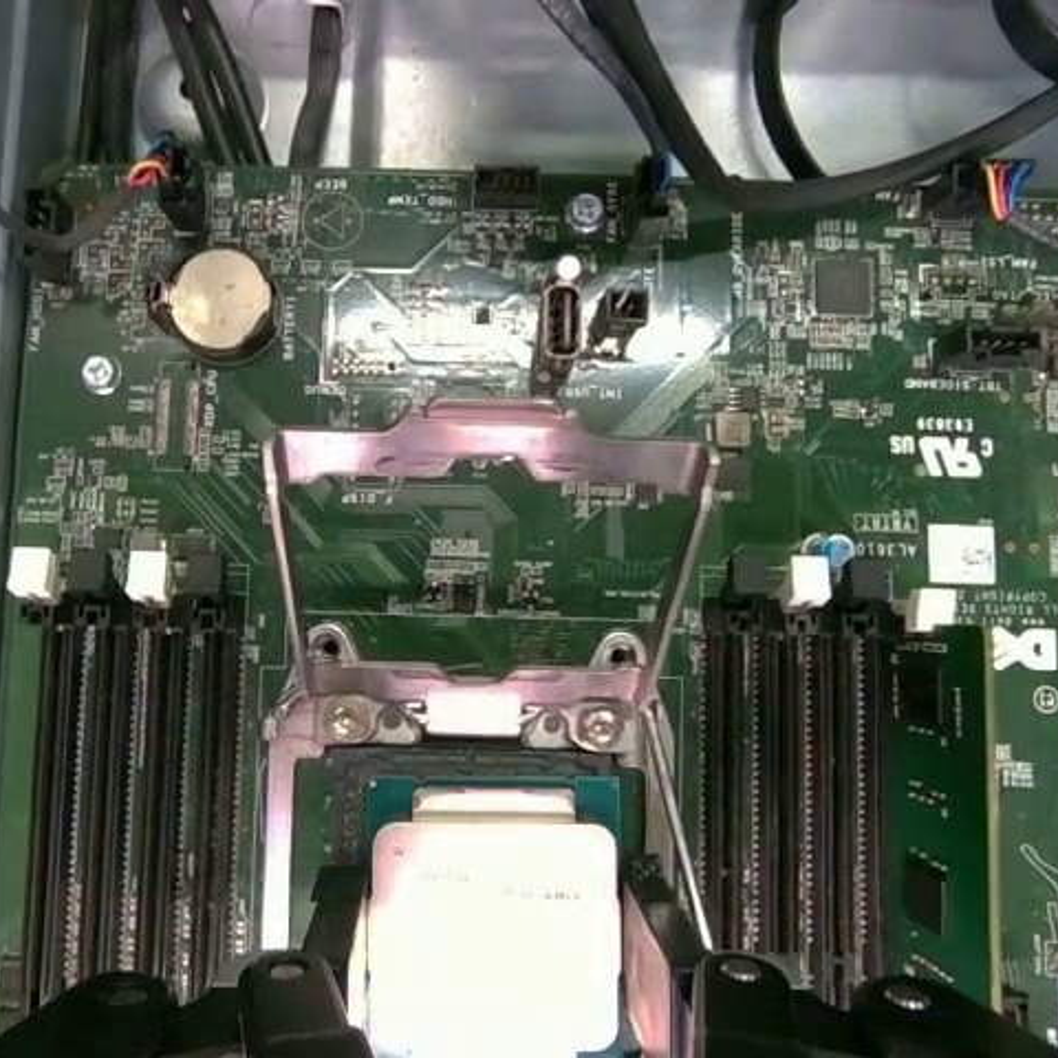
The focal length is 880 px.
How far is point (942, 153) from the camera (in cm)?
16.6
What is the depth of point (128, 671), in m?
0.163
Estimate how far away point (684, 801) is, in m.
0.162
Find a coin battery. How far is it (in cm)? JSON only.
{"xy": [221, 300], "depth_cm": 16.7}
